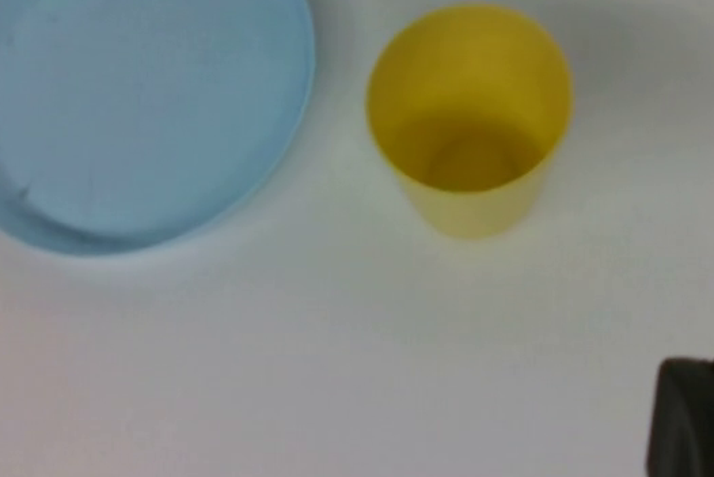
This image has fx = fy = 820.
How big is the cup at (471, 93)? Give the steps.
Physical size ≈ 8.9 cm
Edge pixels: (419, 212), (509, 10)
Size in pixels = √((509 − 419)² + (212 − 10)²) = 221 px
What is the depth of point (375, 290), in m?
0.382
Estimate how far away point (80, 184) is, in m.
0.415
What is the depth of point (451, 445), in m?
0.355
